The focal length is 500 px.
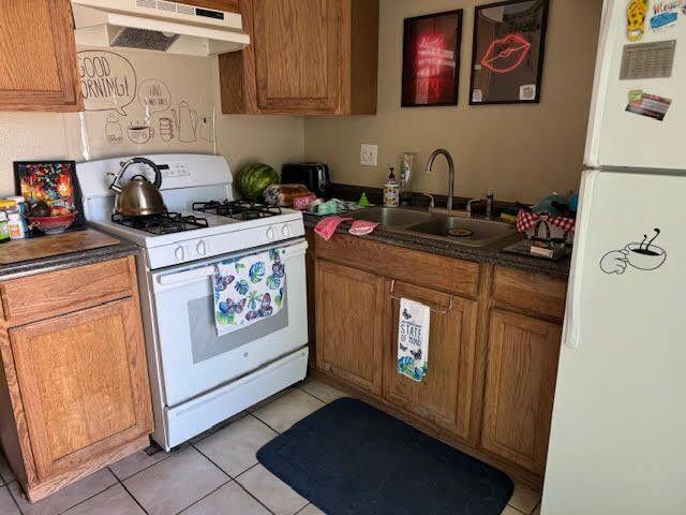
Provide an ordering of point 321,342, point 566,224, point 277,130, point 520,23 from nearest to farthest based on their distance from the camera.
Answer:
point 566,224, point 520,23, point 321,342, point 277,130

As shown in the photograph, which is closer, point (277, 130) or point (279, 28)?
point (279, 28)

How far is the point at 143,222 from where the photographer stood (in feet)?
6.83

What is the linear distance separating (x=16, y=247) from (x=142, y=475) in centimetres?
99

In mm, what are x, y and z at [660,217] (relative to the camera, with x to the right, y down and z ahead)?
(784, -99, 1229)

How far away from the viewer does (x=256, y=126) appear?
285 centimetres

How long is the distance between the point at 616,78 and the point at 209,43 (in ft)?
6.34

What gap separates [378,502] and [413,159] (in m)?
1.63

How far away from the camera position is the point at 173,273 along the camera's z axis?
1.88 m

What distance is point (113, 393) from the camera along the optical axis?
192cm

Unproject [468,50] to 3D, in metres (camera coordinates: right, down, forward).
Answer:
(0.58, -0.95, 2.29)

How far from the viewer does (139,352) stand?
1974mm

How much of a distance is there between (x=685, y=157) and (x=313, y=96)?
1.69m

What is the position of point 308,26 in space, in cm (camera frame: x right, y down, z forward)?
(-17, -110, 237)

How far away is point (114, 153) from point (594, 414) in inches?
87.3

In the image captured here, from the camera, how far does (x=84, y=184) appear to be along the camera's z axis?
7.09 ft

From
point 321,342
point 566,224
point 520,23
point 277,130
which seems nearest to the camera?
point 566,224

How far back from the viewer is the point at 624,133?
125 cm

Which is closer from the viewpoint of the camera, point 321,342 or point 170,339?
point 170,339

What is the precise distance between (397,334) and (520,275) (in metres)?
0.63

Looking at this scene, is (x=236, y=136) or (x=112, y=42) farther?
(x=236, y=136)

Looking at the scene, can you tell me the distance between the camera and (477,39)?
225 cm

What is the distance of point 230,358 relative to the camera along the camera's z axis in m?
2.18
